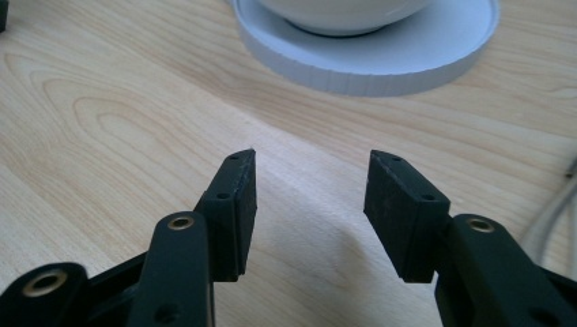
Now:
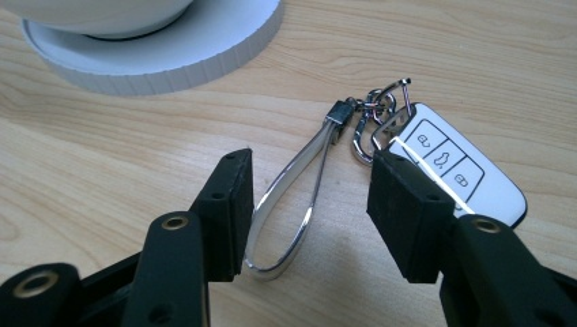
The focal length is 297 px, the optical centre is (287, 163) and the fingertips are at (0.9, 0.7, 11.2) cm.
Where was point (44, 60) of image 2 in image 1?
[250, 42]
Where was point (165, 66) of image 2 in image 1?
[371, 70]
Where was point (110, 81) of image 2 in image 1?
[312, 72]
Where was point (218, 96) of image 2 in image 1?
[431, 109]
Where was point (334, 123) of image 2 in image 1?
out of view
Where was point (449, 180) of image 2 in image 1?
out of view
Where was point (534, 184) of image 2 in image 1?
out of view
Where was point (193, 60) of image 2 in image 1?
[401, 71]
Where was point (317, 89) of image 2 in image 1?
[545, 119]
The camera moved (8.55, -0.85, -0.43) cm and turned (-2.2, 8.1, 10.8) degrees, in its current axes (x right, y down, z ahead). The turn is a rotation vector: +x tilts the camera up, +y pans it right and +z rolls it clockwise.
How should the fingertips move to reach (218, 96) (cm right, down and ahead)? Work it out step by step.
In image 1: (431, 109)
Lens distortion: small
Corrected for the turn = (431, 109) rotated by (2.2, -8.1, -10.8) degrees = (371, 79)
Disparity in x = 371 - 218 = 153 px
Pixels from centre = 371 - 287 = 84 px
Depth = (focal length * move right - pixels from centre * move ahead) / disparity = (297 * 8.55 - 84 * (-0.43)) / 153 = (2539.35 - (-36.12)) / 153 = 2575.47 / 153 = 16.8 cm
Right of the camera = (x - centre x) * depth / focal length = (218 - 287) * 16.8 / 297 = -3.9 cm
Down from the camera = (y - centre y) * depth / focal length = (96 - 163) * 16.8 / 297 = -3.8 cm
From the fingertips = (right, down, depth) - fingertips = (-3.9, -3.8, 16.8) - (0.9, 0.7, 11.2) = (-4.8, -4.5, 5.6) cm
Between the fingers? no
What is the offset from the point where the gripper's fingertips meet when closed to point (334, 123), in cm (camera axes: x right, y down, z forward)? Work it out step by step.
In image 1: out of view, so can't triangulate
Depth by eye: about 14.9 cm
Right of the camera = (x - centre x) * depth / focal length = (334 - 287) * 14.9 / 297 = 2.4 cm
Down from the camera = (y - centre y) * depth / focal length = (123 - 163) * 14.9 / 297 = -2.0 cm
From the fingertips = (right, down, depth) - fingertips = (2.4, -2.0, 14.9) - (0.9, 0.7, 11.2) = (1.5, -2.7, 3.7) cm
Between the fingers? no
